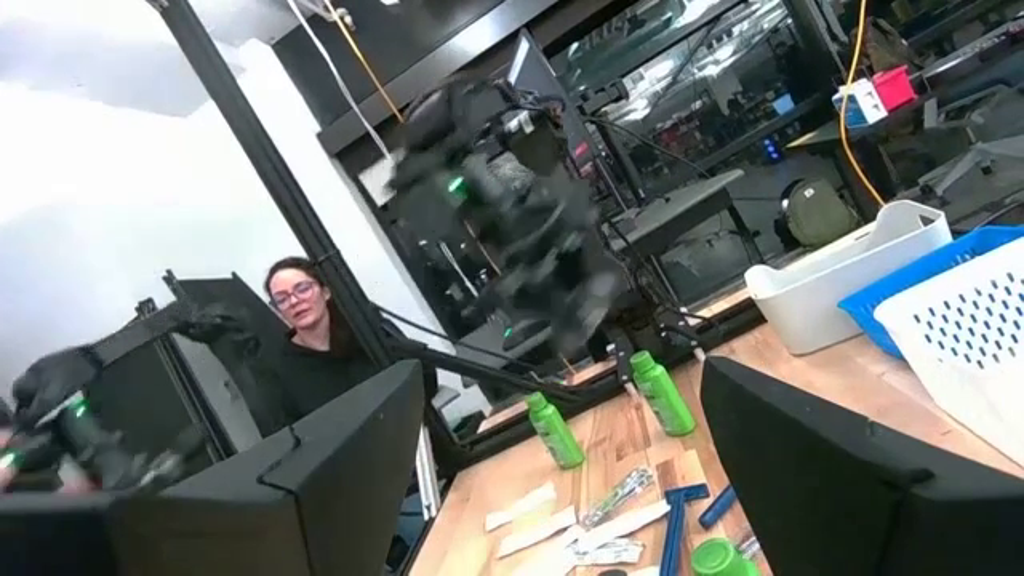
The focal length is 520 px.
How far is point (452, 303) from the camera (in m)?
3.612
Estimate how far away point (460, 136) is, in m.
0.473
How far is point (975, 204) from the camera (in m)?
2.987
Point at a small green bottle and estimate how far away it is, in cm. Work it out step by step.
Pixel: (546, 416)
Edges: (531, 396), (576, 466)
Size in the image = √((576 - 531)² + (466 - 396)²) = 83 px
True size ≈ 10.0 cm
Distance = focal length · true size / size in the image = 520 · 10.0 / 83 = 62.7 cm
